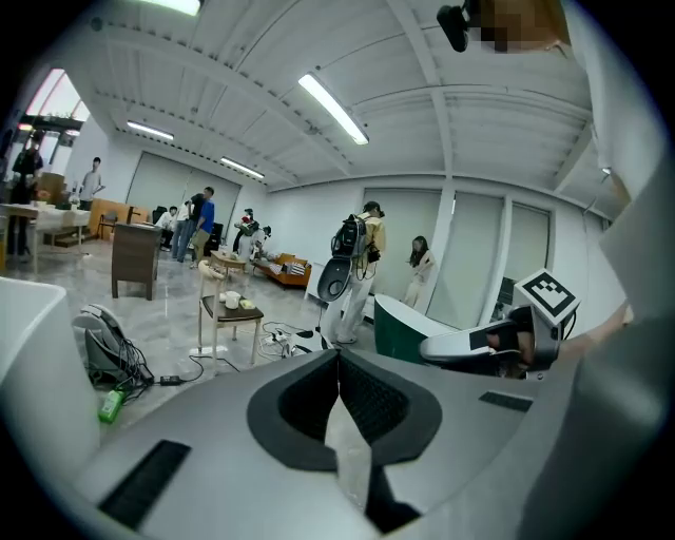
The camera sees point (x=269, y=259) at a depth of 4.19 meters.
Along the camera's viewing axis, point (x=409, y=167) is 2.42 meters out.
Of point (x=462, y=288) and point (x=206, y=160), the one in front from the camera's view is point (x=462, y=288).
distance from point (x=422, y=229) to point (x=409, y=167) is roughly 1.16 meters
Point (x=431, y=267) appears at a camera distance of 2.21 meters.
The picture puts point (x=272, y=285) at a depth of 3.35 meters.
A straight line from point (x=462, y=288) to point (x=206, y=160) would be 6.94 meters long.
